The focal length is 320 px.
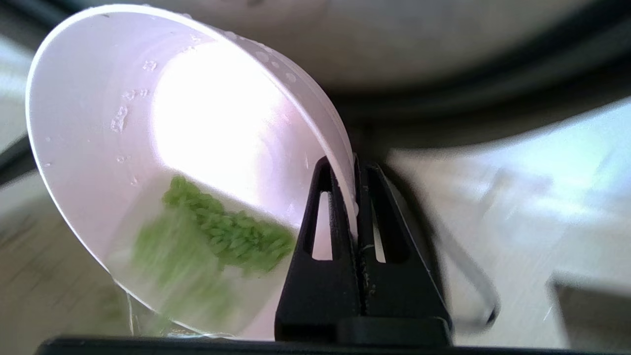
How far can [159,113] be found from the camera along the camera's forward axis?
18.5 centimetres

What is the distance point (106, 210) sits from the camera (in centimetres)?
18.3

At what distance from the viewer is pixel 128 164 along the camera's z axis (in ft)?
0.625

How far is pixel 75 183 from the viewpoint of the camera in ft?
0.554

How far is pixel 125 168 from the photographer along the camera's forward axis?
190 millimetres

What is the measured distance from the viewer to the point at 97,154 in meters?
0.176

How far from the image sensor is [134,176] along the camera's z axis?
0.194 m

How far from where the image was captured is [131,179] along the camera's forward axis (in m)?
0.193
